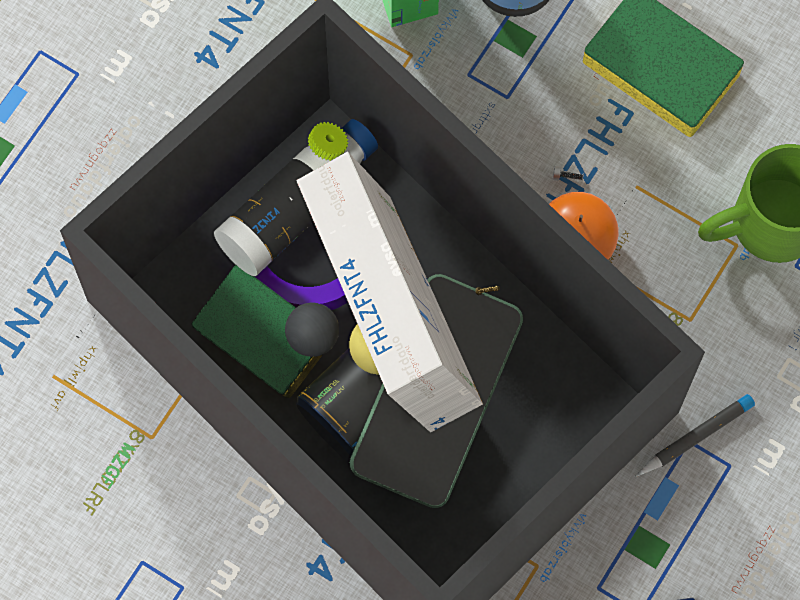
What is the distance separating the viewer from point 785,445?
1.914 metres

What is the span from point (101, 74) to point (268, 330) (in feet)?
0.886

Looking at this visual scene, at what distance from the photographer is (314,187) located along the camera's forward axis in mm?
1763

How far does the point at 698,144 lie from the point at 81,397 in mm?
519

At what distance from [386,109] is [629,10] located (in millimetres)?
231

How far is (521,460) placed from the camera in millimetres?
1907

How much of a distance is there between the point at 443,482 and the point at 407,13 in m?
0.395

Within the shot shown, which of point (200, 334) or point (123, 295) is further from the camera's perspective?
point (200, 334)

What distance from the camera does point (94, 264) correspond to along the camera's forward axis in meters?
1.776

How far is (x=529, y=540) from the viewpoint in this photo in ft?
5.887

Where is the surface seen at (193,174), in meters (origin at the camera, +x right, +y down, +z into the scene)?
(-0.153, -0.093, 1.876)

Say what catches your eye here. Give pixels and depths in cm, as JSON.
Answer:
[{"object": "ball", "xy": [312, 329], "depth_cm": 183.9}, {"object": "phone", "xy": [445, 449], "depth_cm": 183.2}]

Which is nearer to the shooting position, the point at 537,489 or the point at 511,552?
the point at 511,552

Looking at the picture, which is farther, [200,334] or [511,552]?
[200,334]

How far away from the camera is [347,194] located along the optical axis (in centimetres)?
175.1

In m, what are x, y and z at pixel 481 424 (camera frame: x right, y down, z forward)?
(0.062, 0.094, 1.915)

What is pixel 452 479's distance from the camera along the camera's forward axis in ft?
6.012

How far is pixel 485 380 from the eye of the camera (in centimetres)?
183.6
